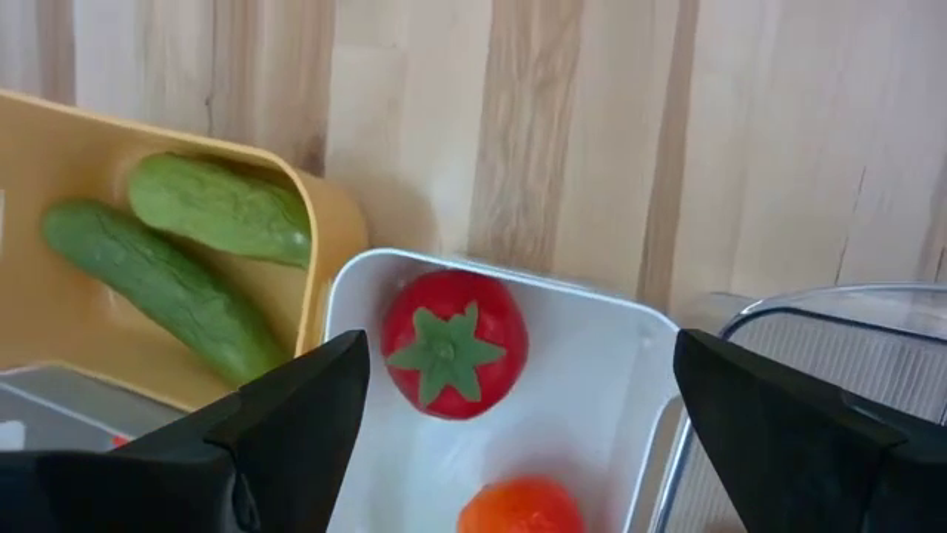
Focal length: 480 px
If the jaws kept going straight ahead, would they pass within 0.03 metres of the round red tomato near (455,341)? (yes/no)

No

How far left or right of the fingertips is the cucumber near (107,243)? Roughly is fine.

About 0.21 metres left.

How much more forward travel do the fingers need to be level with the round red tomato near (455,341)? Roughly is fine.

That'd be 0.08 metres.

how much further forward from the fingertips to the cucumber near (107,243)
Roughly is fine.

Approximately 0.15 metres.

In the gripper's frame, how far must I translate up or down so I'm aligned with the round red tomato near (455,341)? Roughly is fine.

Shift 0.04 metres down.

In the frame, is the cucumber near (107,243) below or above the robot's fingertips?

In the frame, the cucumber near (107,243) is above the robot's fingertips.

